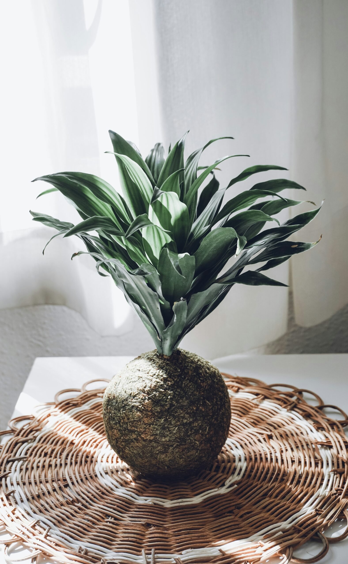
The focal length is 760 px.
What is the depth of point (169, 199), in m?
0.666
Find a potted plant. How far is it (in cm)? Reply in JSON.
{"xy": [174, 286], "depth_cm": 68.8}
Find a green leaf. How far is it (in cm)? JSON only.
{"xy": [137, 292], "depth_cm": 70.8}
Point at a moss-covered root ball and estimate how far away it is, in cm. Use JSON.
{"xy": [167, 413], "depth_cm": 69.7}
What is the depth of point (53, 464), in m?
0.763
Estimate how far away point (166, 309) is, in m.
0.717
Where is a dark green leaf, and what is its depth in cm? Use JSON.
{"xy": [78, 195], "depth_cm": 69.9}
